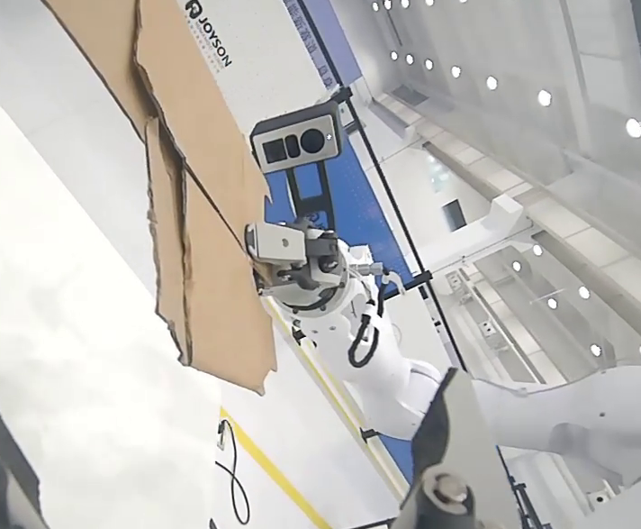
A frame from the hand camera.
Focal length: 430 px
(1) Is point (464, 240) less than 3 m away from where the picture was taken? (Y/N)
Solution: N
(2) depth of point (464, 132)
Roughly is fine.
Solution: Around 7.5 m
(3) Could you check which is nearer to the camera, point (434, 192) or point (304, 370)?
Solution: Point (304, 370)
(4) Give me the depth of point (440, 214). Roughly is fine.
Solution: Around 6.4 m
